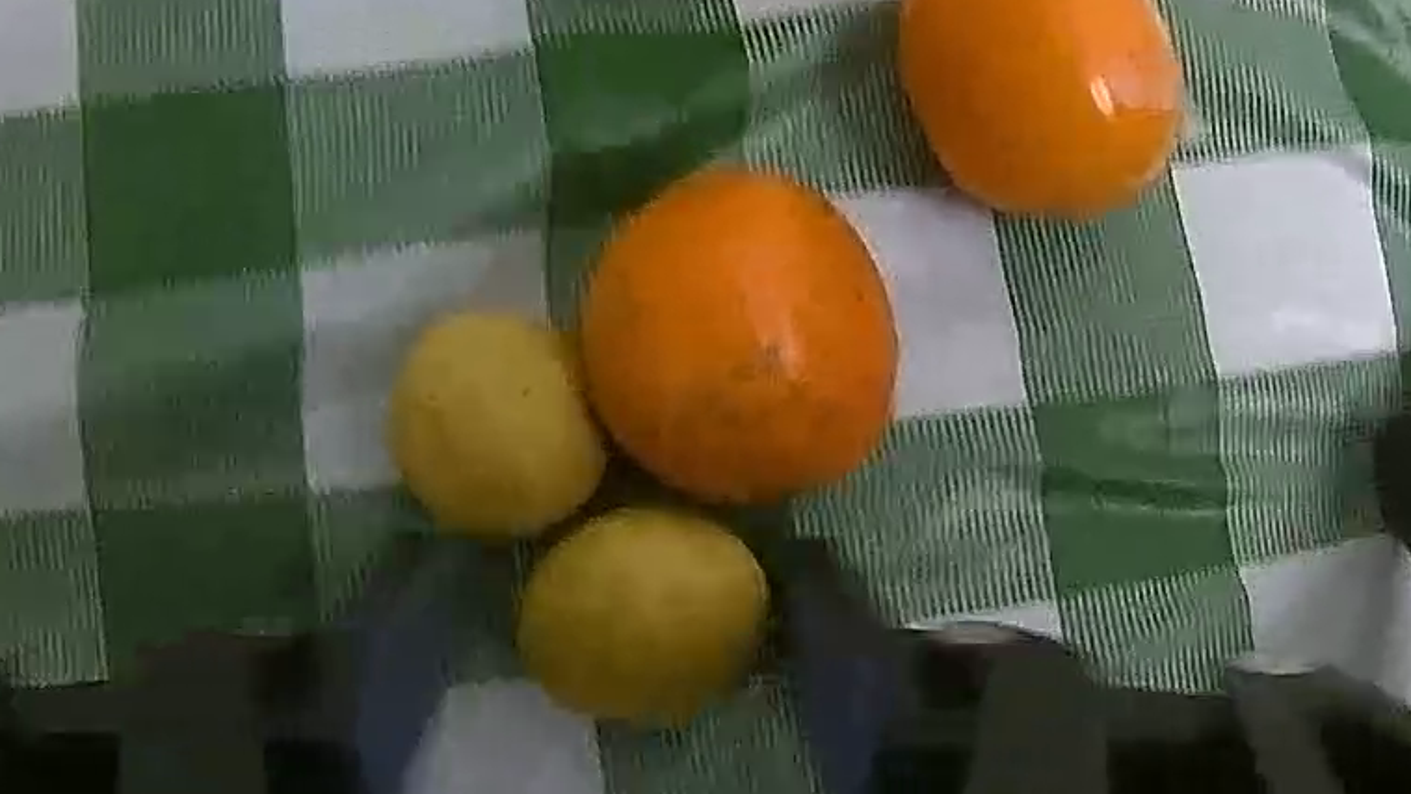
[request] What's the minimum gripper opening that fits around the orange at (737, 330) (cm)? Leave out the unit.
[reply] 3.5
[request] What's the grasp width for the small yellow fruit at (499, 449) (cm)? Leave out the unit.
[reply] 2.3
